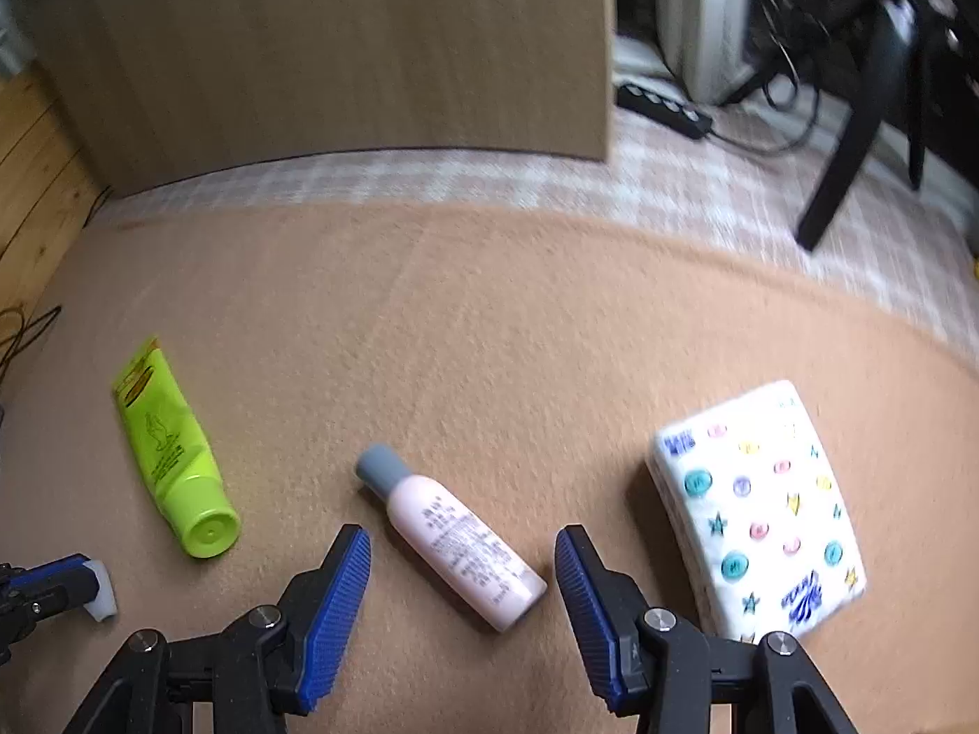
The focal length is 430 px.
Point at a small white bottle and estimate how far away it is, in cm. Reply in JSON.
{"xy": [432, 520], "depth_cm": 12.5}
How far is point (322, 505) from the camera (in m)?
0.154
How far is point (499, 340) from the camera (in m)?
0.161
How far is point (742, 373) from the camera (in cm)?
13.5
